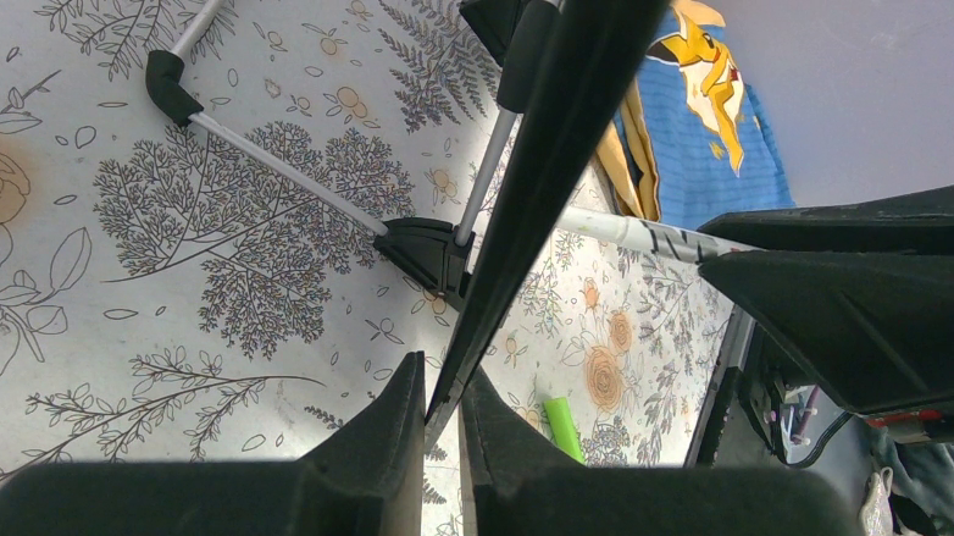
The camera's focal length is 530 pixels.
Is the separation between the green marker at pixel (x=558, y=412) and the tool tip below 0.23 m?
Yes.

